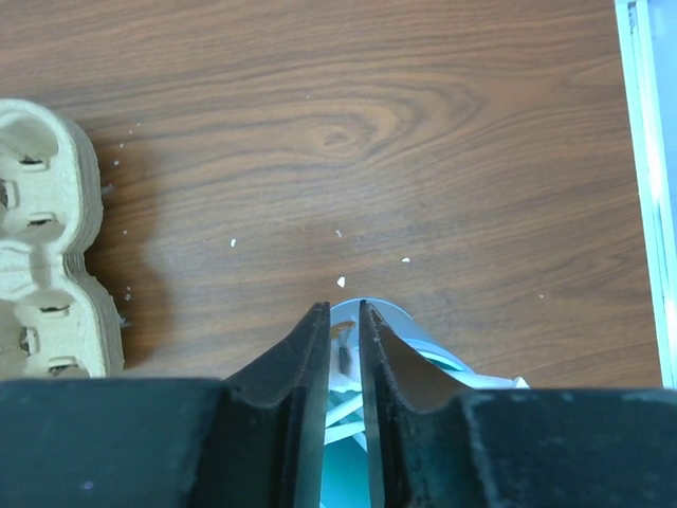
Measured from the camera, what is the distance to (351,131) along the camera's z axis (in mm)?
341

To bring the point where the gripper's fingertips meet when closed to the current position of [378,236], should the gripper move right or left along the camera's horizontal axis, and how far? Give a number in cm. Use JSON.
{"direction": "right", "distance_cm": 2.7}

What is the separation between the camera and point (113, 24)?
12.68 inches

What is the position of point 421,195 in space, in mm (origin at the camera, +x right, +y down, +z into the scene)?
(62, -54, 348)

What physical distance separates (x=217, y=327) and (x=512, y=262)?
0.255 meters

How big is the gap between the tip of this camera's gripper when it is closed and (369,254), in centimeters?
20.0

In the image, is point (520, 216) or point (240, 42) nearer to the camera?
point (240, 42)

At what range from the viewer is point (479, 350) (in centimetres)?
35.9

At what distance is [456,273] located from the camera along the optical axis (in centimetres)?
35.4

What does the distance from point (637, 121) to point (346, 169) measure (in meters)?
0.268

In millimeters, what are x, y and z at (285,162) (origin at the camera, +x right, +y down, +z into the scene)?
(-50, -79, 338)

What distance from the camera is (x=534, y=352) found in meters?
0.363

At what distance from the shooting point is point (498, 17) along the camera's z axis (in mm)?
346

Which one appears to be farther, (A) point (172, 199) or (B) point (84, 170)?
(A) point (172, 199)

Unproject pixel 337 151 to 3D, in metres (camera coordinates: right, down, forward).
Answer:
(-0.007, -0.089, 0.341)

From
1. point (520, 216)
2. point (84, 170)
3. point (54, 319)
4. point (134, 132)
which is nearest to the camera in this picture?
point (84, 170)

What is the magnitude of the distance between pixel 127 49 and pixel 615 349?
48.3cm

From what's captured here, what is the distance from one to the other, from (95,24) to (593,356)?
1.634 feet

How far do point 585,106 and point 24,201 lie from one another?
454 millimetres

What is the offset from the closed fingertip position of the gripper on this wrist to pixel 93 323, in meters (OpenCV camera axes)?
(-0.163, 0.023, 0.118)

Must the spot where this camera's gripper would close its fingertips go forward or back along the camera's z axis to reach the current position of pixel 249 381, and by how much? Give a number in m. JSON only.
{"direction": "back", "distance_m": 0.068}

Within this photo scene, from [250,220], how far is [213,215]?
0.030 meters

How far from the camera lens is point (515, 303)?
359 mm

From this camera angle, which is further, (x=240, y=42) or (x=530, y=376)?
(x=530, y=376)

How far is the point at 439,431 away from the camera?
0.046 m

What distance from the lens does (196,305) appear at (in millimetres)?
338

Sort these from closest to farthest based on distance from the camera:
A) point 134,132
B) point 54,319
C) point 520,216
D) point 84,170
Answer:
point 84,170, point 54,319, point 134,132, point 520,216
